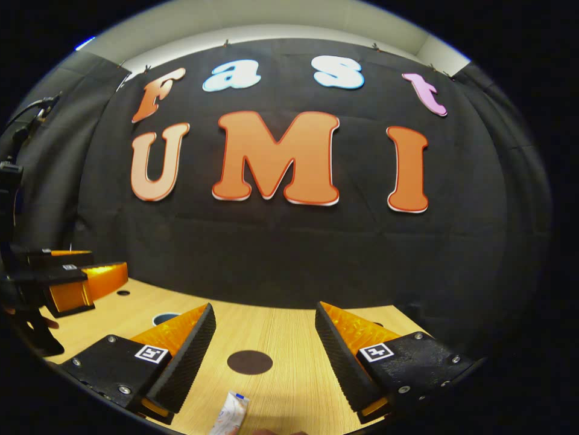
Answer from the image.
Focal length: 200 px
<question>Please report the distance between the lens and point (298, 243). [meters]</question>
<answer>Around 0.517 m.</answer>
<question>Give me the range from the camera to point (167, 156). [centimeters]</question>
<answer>Around 54.2 cm.</answer>
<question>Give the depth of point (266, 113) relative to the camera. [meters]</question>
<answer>Around 0.511 m.</answer>
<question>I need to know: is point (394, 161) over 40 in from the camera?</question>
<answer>No.</answer>
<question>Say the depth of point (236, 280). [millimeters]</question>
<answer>Around 542 mm.</answer>
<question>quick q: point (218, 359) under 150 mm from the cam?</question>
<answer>No.</answer>
